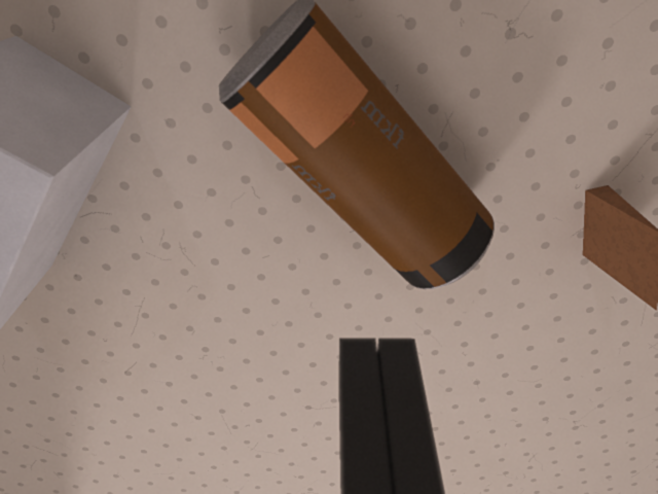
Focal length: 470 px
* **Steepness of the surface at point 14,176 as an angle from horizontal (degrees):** 0
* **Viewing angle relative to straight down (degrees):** 33
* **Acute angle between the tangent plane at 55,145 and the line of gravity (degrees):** 0
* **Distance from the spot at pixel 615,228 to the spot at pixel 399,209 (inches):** 4.9
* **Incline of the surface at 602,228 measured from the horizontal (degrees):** 78
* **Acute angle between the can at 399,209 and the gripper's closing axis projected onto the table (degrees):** 48
